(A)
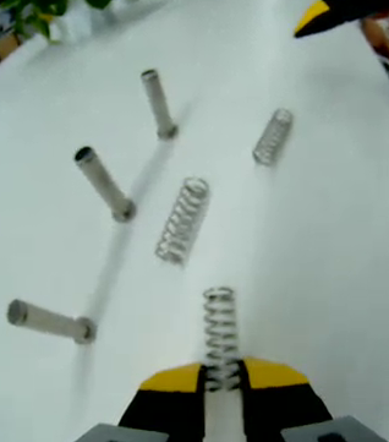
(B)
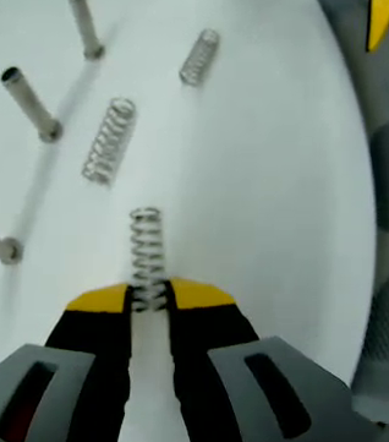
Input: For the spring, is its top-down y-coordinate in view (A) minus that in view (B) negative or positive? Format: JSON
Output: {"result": "positive"}
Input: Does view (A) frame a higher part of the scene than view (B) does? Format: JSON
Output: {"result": "yes"}
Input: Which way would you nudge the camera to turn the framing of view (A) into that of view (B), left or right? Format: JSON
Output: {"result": "right"}
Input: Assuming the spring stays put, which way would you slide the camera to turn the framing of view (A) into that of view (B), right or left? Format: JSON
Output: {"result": "right"}
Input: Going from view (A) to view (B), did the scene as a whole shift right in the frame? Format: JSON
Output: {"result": "no"}
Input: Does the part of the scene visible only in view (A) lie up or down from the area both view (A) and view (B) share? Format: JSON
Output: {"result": "up"}
